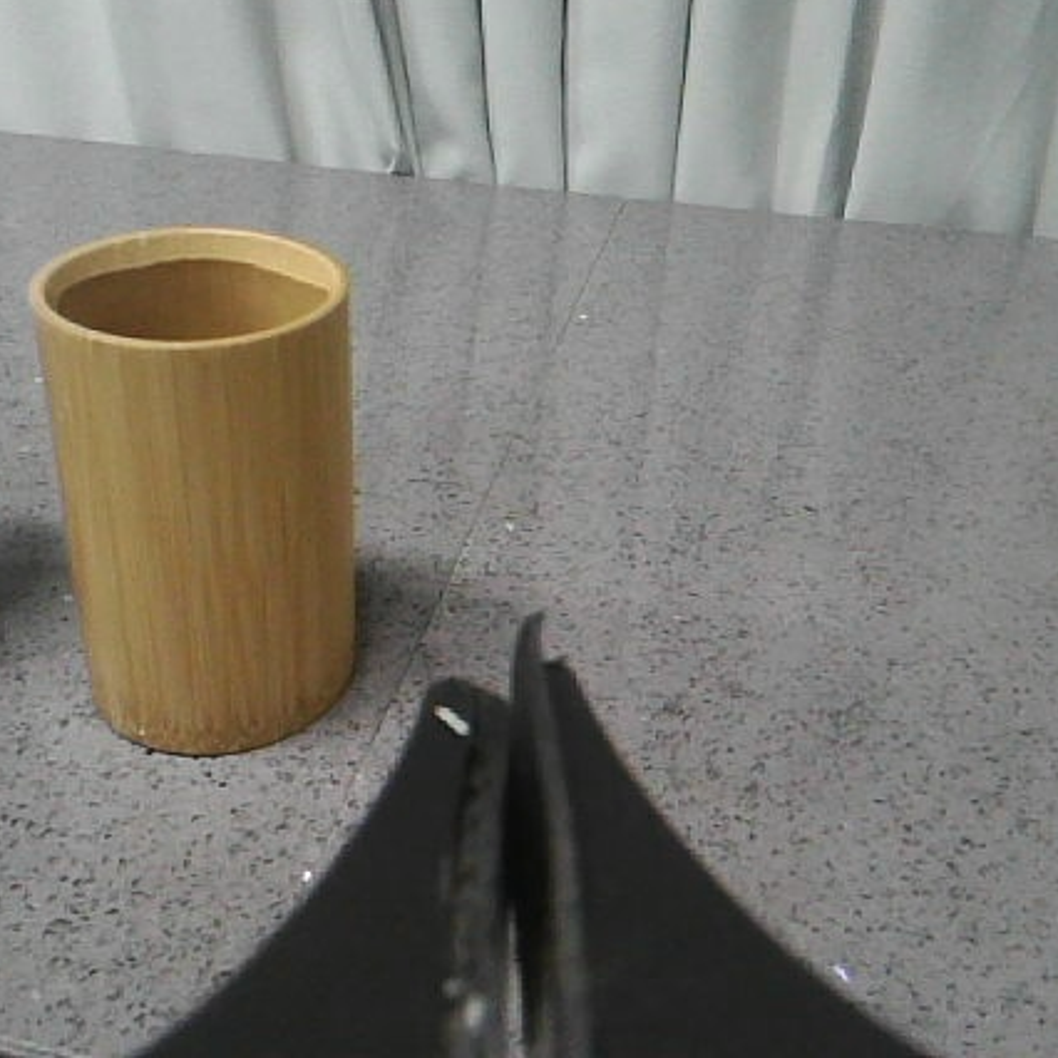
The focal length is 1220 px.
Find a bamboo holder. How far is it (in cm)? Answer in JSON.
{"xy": [227, 463], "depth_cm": 30.7}
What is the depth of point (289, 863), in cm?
32.0
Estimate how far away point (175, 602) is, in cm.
32.4
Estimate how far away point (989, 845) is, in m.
0.33
